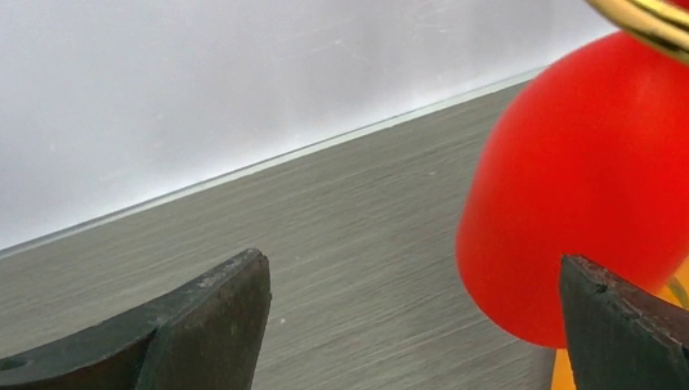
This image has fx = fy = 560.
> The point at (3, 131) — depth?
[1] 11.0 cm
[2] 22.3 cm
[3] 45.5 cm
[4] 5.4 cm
3
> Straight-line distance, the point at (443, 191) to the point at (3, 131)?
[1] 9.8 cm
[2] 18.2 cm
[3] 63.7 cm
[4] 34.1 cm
4
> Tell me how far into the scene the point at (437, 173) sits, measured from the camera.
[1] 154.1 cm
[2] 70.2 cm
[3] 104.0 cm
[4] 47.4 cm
4
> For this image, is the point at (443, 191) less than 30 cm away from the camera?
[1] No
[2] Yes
1
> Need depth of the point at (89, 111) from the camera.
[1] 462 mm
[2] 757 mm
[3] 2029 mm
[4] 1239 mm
1
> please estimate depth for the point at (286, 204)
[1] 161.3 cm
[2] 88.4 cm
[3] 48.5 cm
3
